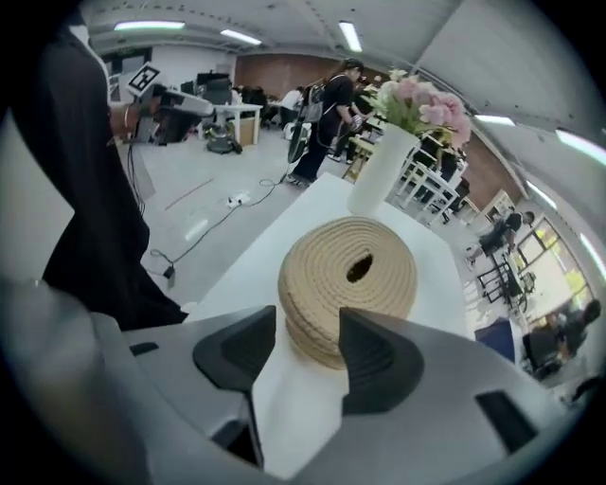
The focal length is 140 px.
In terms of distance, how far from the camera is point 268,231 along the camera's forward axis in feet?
0.88

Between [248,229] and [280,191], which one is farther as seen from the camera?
[280,191]

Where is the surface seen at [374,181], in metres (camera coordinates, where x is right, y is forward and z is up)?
(0.158, 0.306, 0.135)

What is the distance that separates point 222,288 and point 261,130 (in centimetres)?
439.2

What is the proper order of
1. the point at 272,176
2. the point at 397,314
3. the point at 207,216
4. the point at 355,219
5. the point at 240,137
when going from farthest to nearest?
the point at 240,137, the point at 272,176, the point at 207,216, the point at 355,219, the point at 397,314

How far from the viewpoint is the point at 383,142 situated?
26.1 centimetres

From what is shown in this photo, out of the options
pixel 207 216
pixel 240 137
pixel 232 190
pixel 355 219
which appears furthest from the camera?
pixel 240 137

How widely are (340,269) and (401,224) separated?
381mm

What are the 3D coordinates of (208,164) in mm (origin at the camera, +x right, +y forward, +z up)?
(-1424, 1677, 1071)

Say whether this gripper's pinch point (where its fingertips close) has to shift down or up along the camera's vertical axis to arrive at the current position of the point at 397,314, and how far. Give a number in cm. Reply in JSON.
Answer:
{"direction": "down", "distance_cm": 3.4}

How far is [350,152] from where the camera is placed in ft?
8.88

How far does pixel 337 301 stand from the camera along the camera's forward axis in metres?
0.14

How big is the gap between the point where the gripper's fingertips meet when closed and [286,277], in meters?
0.04

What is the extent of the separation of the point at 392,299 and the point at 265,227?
120.7 centimetres

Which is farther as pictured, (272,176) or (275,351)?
(272,176)

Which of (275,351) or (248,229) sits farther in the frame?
(248,229)

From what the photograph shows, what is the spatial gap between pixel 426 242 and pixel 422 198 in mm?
3331

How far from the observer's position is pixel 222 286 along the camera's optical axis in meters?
0.18

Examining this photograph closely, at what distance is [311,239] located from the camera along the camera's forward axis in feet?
0.59

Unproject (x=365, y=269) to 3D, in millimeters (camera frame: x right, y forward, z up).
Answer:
(82, 191, -44)

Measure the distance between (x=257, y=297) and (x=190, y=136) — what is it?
159.33 inches

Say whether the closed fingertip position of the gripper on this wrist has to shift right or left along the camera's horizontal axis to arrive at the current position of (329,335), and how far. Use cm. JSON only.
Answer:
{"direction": "right", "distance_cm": 2.6}

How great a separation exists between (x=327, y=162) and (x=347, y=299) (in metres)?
2.88

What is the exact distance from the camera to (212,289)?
17.8 cm

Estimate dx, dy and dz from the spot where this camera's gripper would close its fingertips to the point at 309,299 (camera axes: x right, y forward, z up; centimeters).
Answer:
(0.9, 2.8, -0.8)

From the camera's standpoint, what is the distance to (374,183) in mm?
308

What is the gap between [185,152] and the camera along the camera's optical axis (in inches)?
69.84
